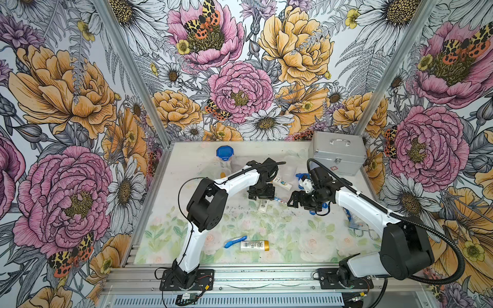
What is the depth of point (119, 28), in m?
0.785
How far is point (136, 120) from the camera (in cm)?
95.8
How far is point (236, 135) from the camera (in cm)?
124.3
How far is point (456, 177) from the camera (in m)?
0.643
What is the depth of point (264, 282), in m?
0.763
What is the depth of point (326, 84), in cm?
98.2
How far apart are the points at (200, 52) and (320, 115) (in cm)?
71.3
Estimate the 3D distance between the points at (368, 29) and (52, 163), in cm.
120.5
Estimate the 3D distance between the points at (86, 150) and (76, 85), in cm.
21.1
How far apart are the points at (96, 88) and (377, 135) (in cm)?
128.5
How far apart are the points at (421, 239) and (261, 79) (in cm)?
85.0
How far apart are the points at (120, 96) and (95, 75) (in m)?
0.145
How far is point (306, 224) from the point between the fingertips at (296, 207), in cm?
11.2
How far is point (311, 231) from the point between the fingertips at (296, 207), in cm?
13.3
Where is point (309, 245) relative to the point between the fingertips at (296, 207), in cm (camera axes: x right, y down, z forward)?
5.1, 15.8, -2.3
